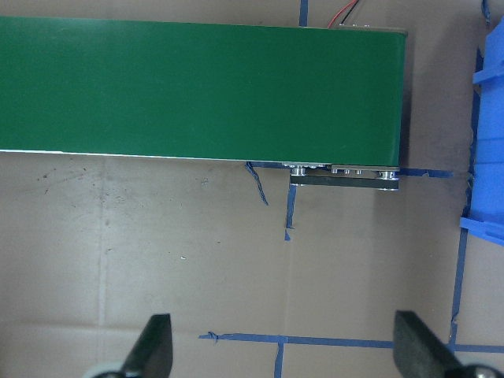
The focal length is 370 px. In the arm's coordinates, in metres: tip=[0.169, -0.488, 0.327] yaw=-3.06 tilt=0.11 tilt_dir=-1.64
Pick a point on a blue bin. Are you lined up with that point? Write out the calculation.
Blue bin: pixel (483, 222)
Spot straight below the gripper: (259, 231)
Error right in the image ≈ 0.273 m
Error up in the image ≈ 0.011 m
Image right, in the arm's axes = (cos(yaw), sin(yaw)) = (cos(-3.06), sin(-3.06)) = (-0.997, -0.082)
Image up, in the arm's axes = (-sin(yaw), cos(yaw)) = (0.082, -0.997)
Move = error right × image right + error up × image up = 0.273 × (-0.997, -0.082) + 0.011 × (0.082, -0.997) = (-0.271, -0.033) m
New position = tip + move = (0.169, -0.488) + (-0.271, -0.033) = (-0.102, -0.521) m
Distance to move = √((-0.271)² + (-0.033)²) = 0.273 m
Lined up (within 0.02 m)? 0.273 ≥ 0.02, so no
